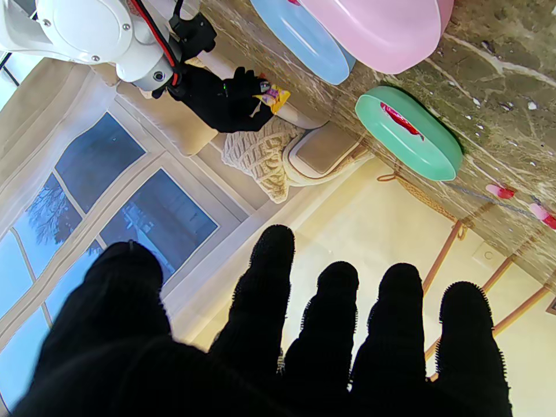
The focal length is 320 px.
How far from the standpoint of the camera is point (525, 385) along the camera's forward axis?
45.5 centimetres

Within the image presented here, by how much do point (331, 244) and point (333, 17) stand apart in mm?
394

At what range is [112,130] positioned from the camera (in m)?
0.839

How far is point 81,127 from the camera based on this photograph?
2.882 feet

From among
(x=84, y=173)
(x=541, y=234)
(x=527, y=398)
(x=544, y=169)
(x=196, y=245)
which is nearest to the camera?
(x=544, y=169)

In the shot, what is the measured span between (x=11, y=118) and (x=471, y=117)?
4.008ft

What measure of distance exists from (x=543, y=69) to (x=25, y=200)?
107.3 centimetres

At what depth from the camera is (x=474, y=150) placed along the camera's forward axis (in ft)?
0.932

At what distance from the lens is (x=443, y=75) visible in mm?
229

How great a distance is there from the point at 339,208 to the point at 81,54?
0.440m

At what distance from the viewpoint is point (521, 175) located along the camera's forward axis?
0.260 meters

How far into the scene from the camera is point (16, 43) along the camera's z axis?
0.293 metres

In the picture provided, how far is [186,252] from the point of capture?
67.2 cm

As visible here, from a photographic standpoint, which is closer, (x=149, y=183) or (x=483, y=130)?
(x=483, y=130)

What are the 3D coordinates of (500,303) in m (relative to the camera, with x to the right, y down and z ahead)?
(0.355, 0.152, 0.486)

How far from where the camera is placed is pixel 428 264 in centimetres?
52.2

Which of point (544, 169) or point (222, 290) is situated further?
point (222, 290)

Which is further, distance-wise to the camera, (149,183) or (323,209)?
(149,183)

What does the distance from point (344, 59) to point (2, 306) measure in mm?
952

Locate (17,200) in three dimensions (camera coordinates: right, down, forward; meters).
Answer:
(-0.700, -0.021, 0.870)

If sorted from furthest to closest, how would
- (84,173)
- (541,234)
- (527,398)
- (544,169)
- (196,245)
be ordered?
(84,173), (196,245), (527,398), (541,234), (544,169)

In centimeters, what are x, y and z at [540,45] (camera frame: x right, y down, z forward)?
(12.7, -7.9, 14.7)

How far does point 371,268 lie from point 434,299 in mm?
109
